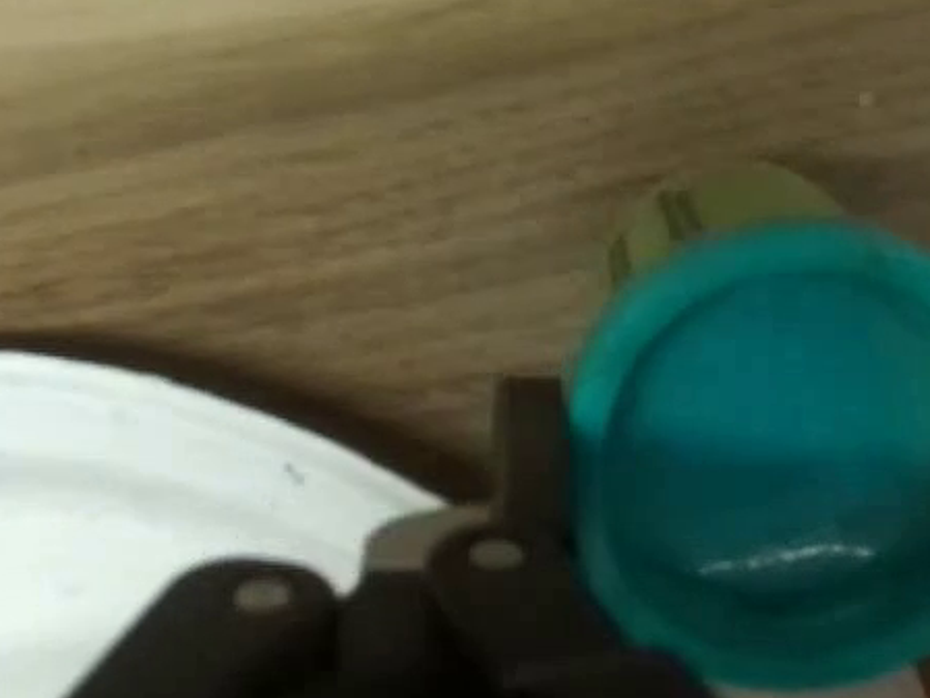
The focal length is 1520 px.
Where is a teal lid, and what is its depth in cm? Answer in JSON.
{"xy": [804, 547], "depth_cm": 16.5}
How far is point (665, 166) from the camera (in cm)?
22.5
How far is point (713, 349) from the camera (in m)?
0.158
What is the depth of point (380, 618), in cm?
12.3
